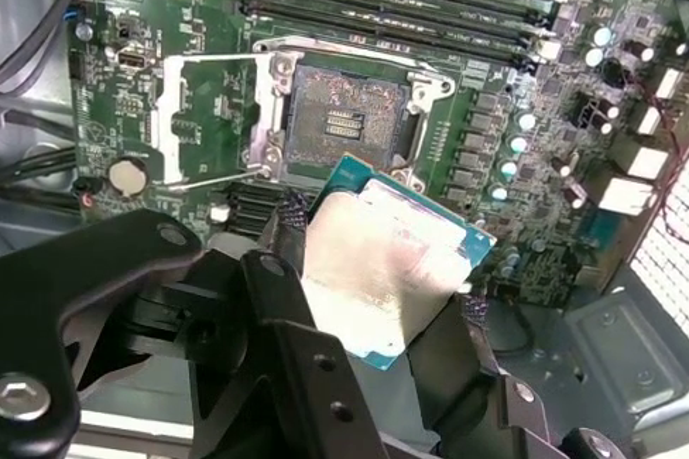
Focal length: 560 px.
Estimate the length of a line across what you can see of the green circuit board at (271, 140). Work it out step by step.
True size ≈ 28.7 cm
Edge pixels: (78, 140), (610, 140)
Size in pixels = 610 - 78 = 532 px
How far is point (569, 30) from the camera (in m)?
0.265
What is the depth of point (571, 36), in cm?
26.7
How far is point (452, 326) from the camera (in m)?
0.140
